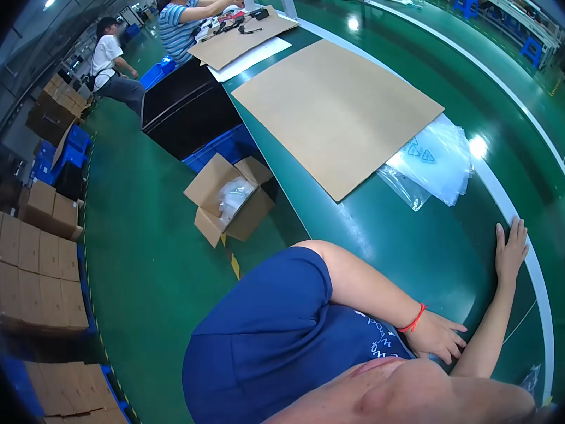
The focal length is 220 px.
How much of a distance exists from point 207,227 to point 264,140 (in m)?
0.678

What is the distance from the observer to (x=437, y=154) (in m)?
0.370

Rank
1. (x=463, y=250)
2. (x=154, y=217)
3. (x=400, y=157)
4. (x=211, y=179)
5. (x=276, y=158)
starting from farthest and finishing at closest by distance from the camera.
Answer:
1. (x=154, y=217)
2. (x=211, y=179)
3. (x=276, y=158)
4. (x=400, y=157)
5. (x=463, y=250)

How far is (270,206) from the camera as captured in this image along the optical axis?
116.7 cm

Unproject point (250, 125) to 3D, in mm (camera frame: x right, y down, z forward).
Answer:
(-85, -226, 532)

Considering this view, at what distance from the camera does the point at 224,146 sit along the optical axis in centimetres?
120.4

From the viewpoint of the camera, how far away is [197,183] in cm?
103.0

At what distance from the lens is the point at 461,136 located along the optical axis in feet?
1.192

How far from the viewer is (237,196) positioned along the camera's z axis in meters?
1.207

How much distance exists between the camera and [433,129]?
0.387 metres

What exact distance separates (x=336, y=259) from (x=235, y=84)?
24.16 inches

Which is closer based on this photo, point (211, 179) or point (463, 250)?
point (463, 250)

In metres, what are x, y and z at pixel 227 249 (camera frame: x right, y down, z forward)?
(-0.332, 0.226, 1.259)

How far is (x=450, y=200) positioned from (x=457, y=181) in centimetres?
5.4

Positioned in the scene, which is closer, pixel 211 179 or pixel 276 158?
pixel 276 158

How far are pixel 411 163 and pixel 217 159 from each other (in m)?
0.904

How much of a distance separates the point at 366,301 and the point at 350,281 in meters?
0.042

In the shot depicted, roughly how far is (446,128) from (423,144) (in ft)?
0.313

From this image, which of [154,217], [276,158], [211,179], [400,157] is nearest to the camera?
[400,157]

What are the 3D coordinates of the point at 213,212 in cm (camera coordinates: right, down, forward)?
(-38.9, 0.3, 118.7)

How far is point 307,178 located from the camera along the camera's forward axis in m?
0.440

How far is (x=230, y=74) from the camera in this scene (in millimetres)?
629
